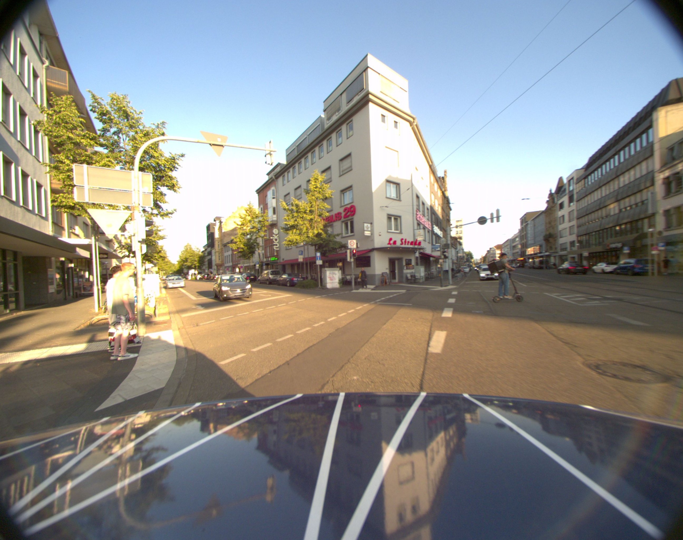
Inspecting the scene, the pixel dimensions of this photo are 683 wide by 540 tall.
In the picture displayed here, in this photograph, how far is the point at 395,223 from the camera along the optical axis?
75.5ft

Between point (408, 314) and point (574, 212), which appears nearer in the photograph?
point (408, 314)

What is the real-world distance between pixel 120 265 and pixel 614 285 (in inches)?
2313

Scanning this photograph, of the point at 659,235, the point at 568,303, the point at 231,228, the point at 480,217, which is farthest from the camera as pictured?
the point at 231,228

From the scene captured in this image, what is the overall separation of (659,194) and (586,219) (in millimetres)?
19527

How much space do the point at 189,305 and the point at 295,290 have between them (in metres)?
8.41

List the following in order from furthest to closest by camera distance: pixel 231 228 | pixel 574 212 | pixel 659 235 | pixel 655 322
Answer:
1. pixel 231 228
2. pixel 574 212
3. pixel 659 235
4. pixel 655 322

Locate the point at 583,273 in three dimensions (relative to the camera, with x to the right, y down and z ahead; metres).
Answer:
(28.80, 0.09, 28.72)

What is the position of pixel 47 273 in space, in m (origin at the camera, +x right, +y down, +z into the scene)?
(-16.70, 0.05, 13.53)

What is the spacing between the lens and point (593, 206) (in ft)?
134

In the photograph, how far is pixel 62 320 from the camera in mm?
9297

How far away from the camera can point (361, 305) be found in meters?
9.95

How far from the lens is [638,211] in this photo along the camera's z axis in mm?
29529

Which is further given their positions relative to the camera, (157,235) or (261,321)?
(157,235)

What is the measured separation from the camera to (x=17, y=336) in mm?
6792

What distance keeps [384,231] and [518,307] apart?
13961mm

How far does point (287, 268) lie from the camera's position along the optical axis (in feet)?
115

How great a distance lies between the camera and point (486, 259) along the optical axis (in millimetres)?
9154

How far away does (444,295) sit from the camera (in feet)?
41.2

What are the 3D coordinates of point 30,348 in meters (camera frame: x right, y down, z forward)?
(-7.30, 1.76, 5.60)

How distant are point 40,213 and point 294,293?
1475 cm

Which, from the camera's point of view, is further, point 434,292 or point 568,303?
point 434,292

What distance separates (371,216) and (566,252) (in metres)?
57.9
